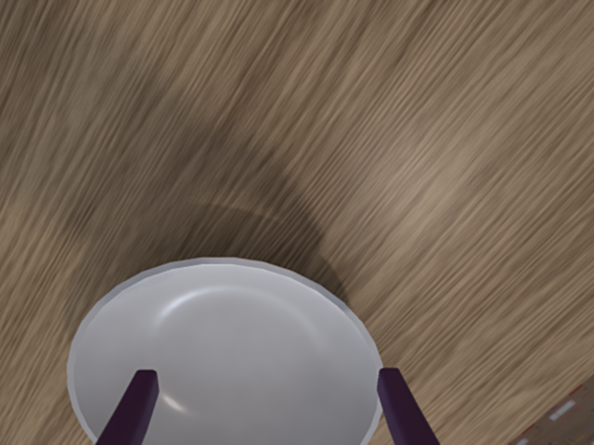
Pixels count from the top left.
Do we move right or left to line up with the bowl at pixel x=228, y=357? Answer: Left.
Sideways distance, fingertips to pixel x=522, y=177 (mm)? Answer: 111 mm right.
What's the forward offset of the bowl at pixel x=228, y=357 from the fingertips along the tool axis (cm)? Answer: Roughly 6.6 cm.
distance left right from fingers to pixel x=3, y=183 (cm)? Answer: 11.6 cm left.
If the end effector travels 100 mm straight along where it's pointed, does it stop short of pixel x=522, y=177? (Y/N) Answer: N.
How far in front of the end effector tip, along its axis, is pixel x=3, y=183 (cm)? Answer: Roughly 7.4 cm.
